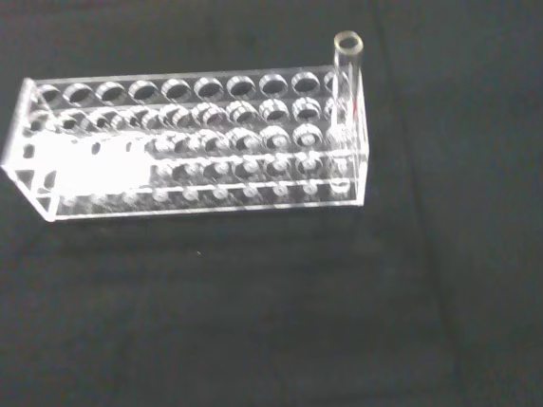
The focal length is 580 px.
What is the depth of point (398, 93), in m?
0.51
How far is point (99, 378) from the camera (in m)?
0.40
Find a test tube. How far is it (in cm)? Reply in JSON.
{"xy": [346, 85], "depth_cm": 40.9}
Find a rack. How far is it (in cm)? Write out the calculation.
Position in the image: (191, 142)
Edge pixels: (8, 137), (365, 117)
Size in the image = √((365 - 8)² + (137 - 117)²) = 358 px
Physical size ≈ 25.5 cm
Distance = focal length × physical size / size in the image = 580 × 25.5 / 358 = 41.3 cm
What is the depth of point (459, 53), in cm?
53.3
